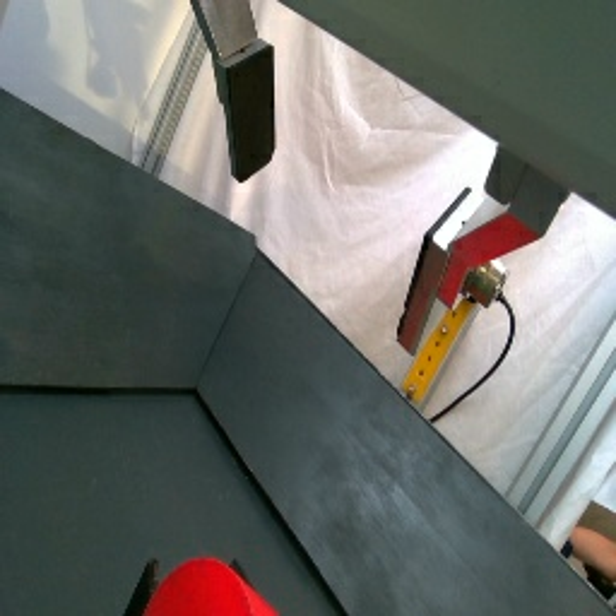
### What's the camera depth reading for the spot at [32, 465]?
Somewhere near 296 mm.

### Range to the spot at [362, 99]?
I'd estimate 742 mm.

### Is the spot at [374, 224] more than 1000 mm from where the picture was taken? (yes/no)
no

### How do the spot at [439, 482] and the spot at [73, 42] compare, which is closer to the camera?
Should be the spot at [439, 482].

